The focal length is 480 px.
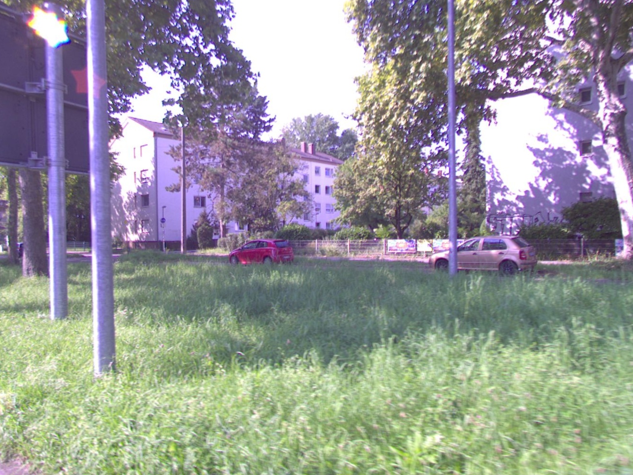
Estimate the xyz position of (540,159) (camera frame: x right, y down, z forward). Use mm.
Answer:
(12741, -4319, 28110)

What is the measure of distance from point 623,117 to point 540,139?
10958mm

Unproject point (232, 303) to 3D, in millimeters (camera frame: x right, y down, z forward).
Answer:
(-1219, 927, 6864)

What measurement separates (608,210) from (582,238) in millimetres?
2586

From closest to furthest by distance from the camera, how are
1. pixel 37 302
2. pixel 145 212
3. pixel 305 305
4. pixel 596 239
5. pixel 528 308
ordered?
pixel 528 308 < pixel 305 305 < pixel 37 302 < pixel 596 239 < pixel 145 212

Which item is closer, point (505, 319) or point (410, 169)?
point (505, 319)

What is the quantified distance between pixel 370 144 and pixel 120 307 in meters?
17.8

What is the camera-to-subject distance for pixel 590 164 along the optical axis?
2651cm

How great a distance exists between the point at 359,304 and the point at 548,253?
19.5m

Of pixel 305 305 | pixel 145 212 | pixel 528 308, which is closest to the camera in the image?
pixel 528 308

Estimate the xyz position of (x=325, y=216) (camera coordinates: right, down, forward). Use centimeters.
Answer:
(126, -317, 7433)

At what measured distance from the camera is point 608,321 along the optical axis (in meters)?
5.01

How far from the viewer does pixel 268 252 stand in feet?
79.9

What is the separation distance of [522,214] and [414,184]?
6.38m

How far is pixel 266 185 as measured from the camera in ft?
136

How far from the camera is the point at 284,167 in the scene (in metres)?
38.6

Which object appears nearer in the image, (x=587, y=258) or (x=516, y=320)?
(x=516, y=320)

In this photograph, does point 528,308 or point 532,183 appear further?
point 532,183

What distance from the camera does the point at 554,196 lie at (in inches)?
1088

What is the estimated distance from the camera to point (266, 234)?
3618cm

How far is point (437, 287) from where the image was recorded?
319 inches

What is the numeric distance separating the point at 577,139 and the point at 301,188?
18.9 meters

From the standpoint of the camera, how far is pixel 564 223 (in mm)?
23233
